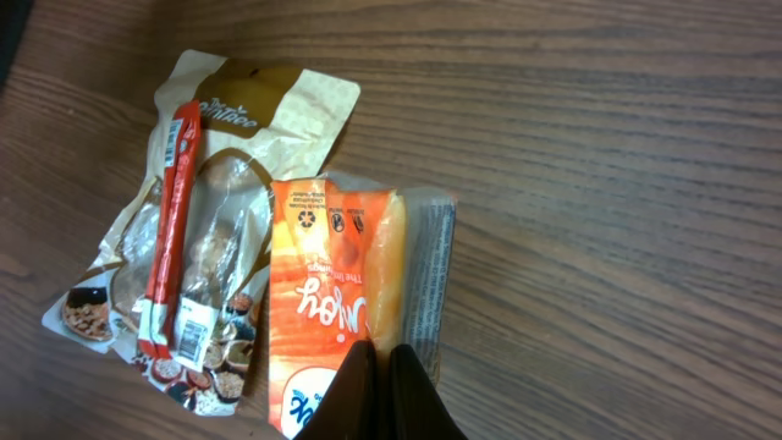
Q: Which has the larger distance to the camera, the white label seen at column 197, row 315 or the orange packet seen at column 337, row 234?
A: The white label is deeper.
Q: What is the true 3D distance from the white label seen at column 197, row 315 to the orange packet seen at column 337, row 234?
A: Approximately 17.2 centimeters.
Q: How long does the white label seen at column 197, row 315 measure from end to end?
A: Roughly 3.8 centimeters at its longest.
